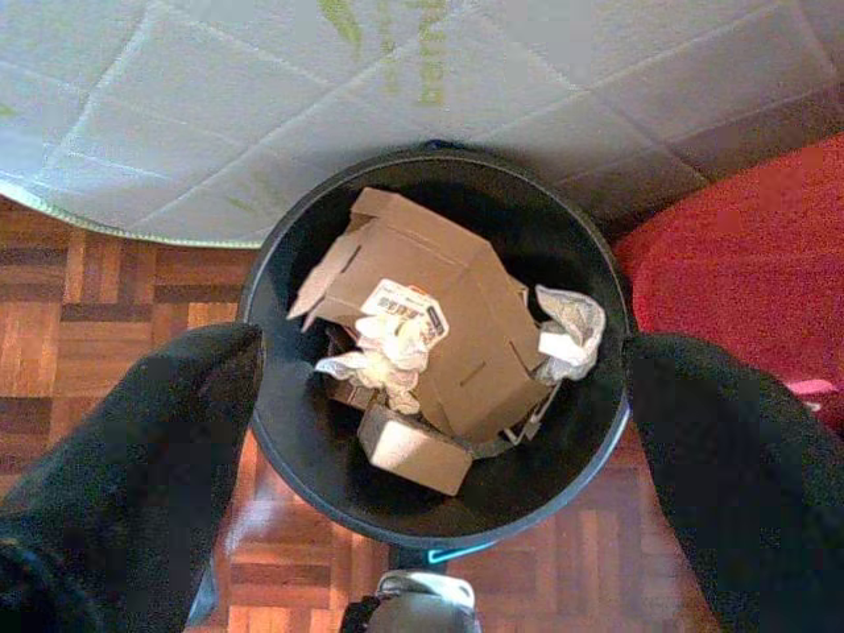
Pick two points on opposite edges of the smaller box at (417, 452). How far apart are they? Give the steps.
Real size ≈ 11.1 cm
Opposite edges: (359, 427), (465, 474)
Size in pixels = √((465 − 359)² + (474 − 427)²) = 116 px
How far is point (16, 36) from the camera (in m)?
0.26
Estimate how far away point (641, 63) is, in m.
0.29
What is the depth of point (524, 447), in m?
0.46
